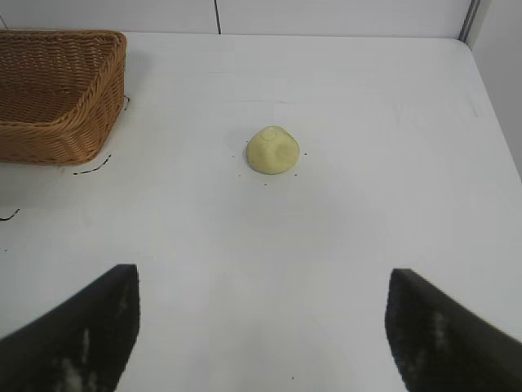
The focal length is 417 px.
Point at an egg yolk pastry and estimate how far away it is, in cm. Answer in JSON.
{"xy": [273, 149], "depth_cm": 46.8}
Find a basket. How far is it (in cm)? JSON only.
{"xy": [57, 94], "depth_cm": 58.7}
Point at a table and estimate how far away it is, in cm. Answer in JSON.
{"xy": [367, 122], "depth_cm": 54.6}
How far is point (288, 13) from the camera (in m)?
0.67
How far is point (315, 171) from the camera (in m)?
0.49
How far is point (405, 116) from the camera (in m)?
0.55
